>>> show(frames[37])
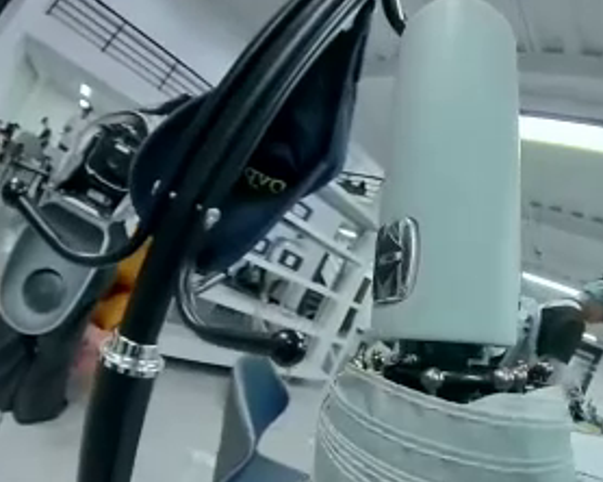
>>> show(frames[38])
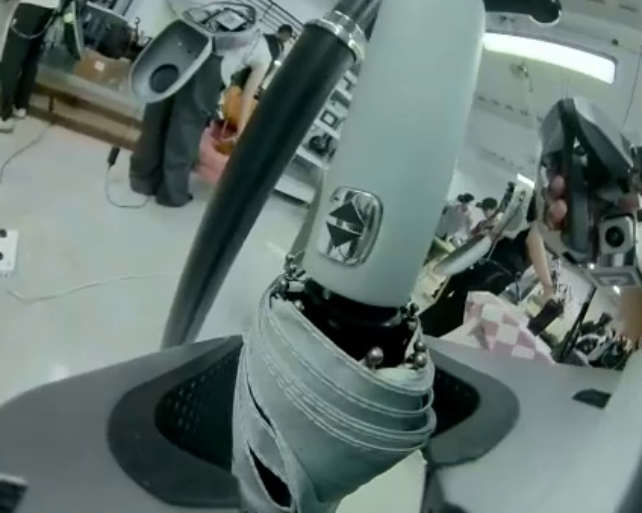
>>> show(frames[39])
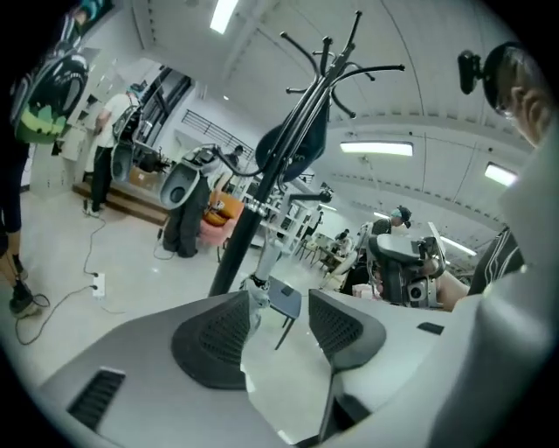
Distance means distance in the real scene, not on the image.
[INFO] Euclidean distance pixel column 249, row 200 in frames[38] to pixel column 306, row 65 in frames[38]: 12 cm.
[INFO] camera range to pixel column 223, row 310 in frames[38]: 106 cm.
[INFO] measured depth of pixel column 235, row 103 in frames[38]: 127 cm.
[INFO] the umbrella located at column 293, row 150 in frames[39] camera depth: 26 cm.
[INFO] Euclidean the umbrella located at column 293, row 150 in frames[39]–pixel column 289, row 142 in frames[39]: 2 cm.
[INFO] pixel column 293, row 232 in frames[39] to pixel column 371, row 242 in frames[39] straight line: 346 cm.
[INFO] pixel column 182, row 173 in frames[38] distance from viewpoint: 120 cm.
